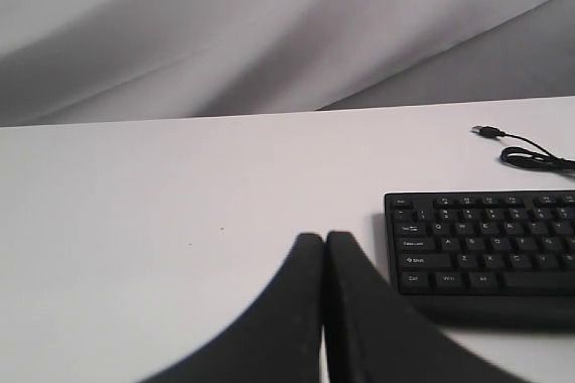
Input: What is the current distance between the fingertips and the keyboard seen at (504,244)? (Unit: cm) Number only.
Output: 28.5
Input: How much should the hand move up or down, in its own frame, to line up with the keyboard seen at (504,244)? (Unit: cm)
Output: down 11.9
